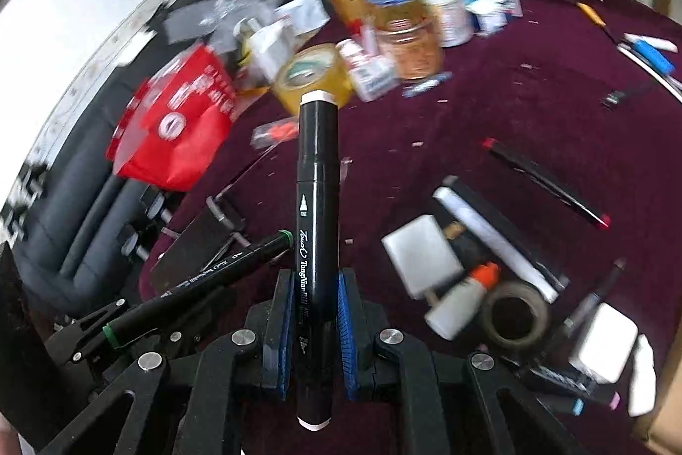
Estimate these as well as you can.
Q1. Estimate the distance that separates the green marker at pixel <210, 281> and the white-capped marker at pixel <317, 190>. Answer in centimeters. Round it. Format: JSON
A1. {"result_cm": 11}

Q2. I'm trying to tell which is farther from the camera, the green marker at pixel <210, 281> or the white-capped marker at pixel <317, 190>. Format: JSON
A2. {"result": "green marker"}

